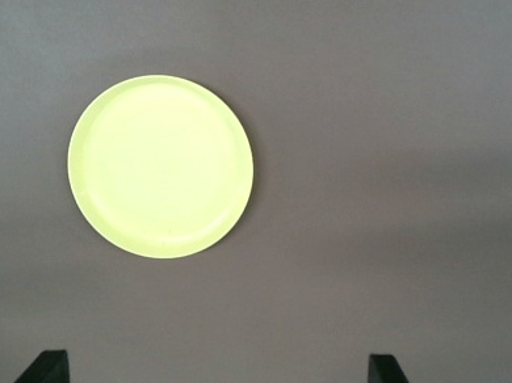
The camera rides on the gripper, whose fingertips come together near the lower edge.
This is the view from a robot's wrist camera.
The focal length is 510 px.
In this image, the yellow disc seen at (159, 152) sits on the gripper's left.
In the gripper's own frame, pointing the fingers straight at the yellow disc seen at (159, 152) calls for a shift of 9 cm to the left and 5 cm up.
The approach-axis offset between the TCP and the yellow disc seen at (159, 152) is 37 cm.
